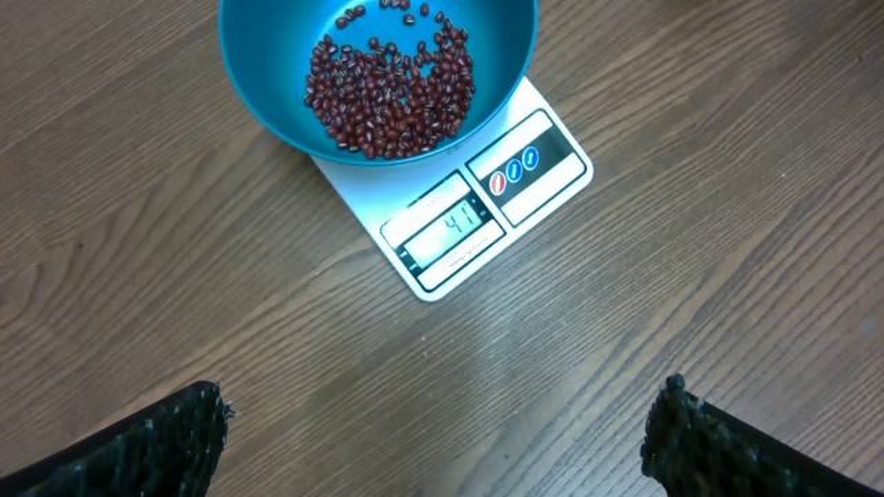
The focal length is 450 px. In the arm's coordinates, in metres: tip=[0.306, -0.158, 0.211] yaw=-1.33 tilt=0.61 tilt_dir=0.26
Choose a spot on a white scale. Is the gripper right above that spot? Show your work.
White scale: pixel (446, 207)
Going straight down, the gripper lands at: (444, 347)
Offset right in the image ≈ 0.000 m
Offset up in the image ≈ 0.094 m
Image right, in the arm's axes = (cos(yaw), sin(yaw)) = (cos(-1.33), sin(-1.33)) = (0.238, -0.971)
Image up, in the arm's axes = (-sin(yaw), cos(yaw)) = (0.971, 0.238)
Move = offset right × image right + offset up × image up = 0.000 × (0.238, -0.971) + 0.094 × (0.971, 0.238) = (0.091, 0.022) m
Goal = tip + move = (0.306, -0.158) + (0.091, 0.022) = (0.397, -0.136) m
Length of the move = √(0.091² + 0.022²) = 0.094 m
Lined up (within 0.02 m)? 0.094 ≥ 0.02, so no
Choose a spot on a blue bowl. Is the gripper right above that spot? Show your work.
Blue bowl: pixel (274, 29)
Going straight down, the gripper lands at: (444, 347)
Offset right in the image ≈ -0.106 m
Offset up in the image ≈ 0.192 m
Image right, in the arm's axes = (cos(yaw), sin(yaw)) = (cos(-1.33), sin(-1.33)) = (0.238, -0.971)
Image up, in the arm's axes = (-sin(yaw), cos(yaw)) = (0.971, 0.238)
Move = offset right × image right + offset up × image up = -0.106 × (0.238, -0.971) + 0.192 × (0.971, 0.238) = (0.161, 0.149) m
Goal = tip + move = (0.306, -0.158) + (0.161, 0.149) = (0.467, -0.009) m
Length of the move = √(0.161² + 0.149²) = 0.219 m
Lined up (within 0.02 m)? 0.219 ≥ 0.02, so no
